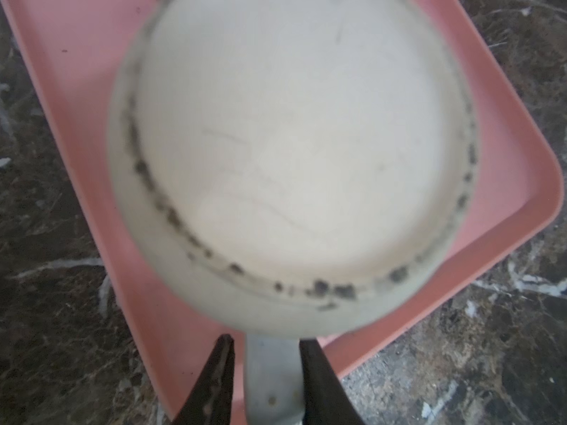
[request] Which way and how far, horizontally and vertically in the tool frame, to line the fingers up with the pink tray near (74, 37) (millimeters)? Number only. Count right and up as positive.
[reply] [-111, 111]
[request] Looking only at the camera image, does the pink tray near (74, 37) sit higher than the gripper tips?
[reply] yes
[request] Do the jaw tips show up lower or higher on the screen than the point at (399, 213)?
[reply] lower
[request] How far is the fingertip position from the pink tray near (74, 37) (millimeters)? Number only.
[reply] 190
